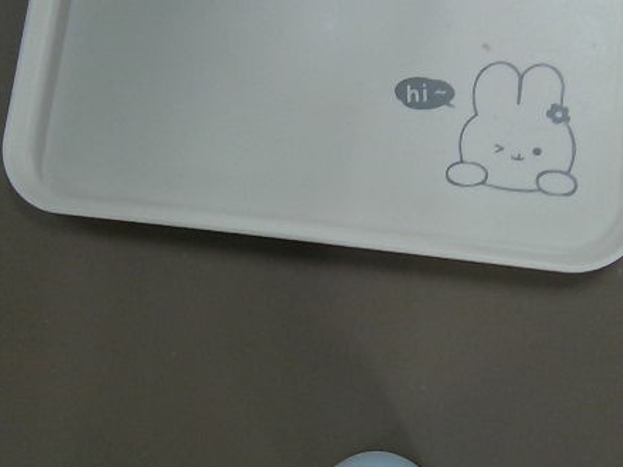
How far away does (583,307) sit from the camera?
0.962ft

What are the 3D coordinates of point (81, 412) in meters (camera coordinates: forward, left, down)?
(0.318, 0.110, 0.085)

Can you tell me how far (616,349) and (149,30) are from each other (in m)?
0.272

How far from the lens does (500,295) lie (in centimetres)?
29.9

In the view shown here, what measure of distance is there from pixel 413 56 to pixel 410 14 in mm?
21

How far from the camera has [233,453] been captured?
306mm

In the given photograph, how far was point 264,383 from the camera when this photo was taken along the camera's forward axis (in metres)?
0.308

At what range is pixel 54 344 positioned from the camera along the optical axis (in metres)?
0.324

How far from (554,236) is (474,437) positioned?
9.8 centimetres

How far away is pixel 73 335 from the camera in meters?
0.323

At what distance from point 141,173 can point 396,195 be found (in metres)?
0.126

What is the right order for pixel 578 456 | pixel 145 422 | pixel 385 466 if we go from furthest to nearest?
pixel 145 422
pixel 578 456
pixel 385 466

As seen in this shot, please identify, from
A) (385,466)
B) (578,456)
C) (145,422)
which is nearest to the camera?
(385,466)

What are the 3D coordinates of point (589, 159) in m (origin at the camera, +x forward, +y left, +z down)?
(0.299, -0.129, -0.034)

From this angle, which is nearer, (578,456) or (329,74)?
(578,456)

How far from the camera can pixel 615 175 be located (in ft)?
0.973

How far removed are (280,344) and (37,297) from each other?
0.123 metres

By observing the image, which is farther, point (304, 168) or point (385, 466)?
point (304, 168)

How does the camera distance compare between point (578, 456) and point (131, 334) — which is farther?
point (131, 334)

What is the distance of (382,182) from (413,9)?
0.287 feet

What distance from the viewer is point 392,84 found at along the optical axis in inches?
12.43

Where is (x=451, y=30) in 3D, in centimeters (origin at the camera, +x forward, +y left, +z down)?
(31.5, -6.8, -9.8)

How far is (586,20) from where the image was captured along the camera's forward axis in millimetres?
307
